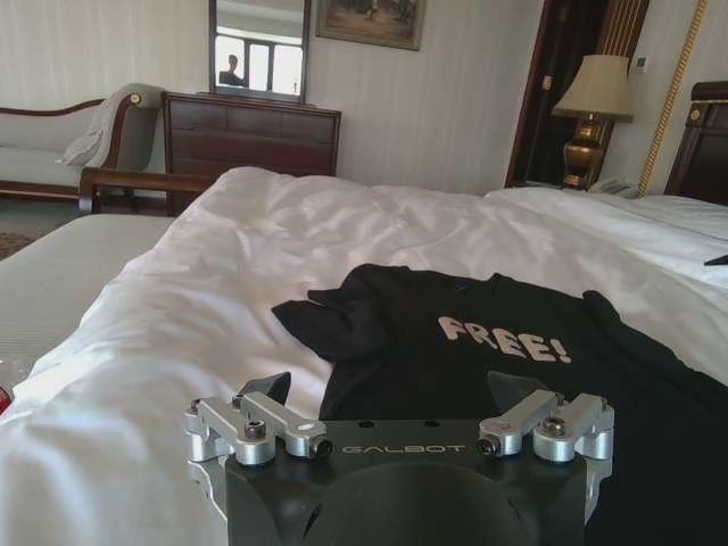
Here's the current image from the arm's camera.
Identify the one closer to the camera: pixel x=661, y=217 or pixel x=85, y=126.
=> pixel x=661, y=217
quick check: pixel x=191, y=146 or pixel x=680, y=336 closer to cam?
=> pixel x=680, y=336
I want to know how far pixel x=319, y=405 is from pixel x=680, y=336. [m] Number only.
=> 0.6
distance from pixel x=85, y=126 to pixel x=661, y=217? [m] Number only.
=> 3.4
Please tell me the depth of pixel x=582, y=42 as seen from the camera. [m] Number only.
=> 3.3
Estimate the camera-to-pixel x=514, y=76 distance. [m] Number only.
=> 3.6
